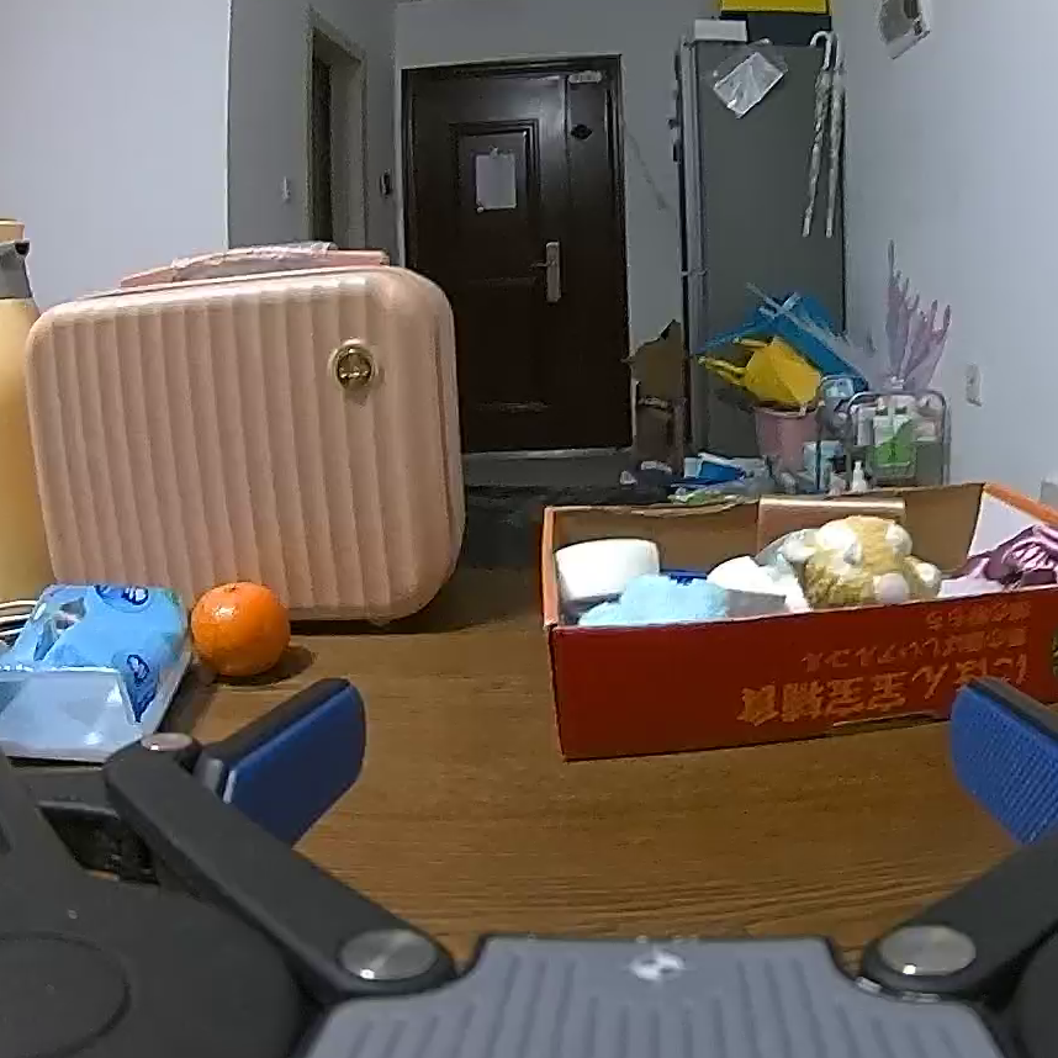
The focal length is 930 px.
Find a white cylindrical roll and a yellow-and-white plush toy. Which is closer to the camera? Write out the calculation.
White cylindrical roll: pixel (606, 566), depth ≈ 51.3 cm
Yellow-and-white plush toy: pixel (851, 562), depth ≈ 43.3 cm
Compare the depths: 43.3 < 51.3
Closer to the camera: yellow-and-white plush toy
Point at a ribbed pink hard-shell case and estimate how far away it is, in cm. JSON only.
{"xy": [246, 437], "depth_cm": 55.6}
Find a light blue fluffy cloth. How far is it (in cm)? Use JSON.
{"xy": [659, 599], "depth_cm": 46.3}
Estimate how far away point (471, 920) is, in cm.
31.0
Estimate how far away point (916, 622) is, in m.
0.433
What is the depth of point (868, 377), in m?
2.670
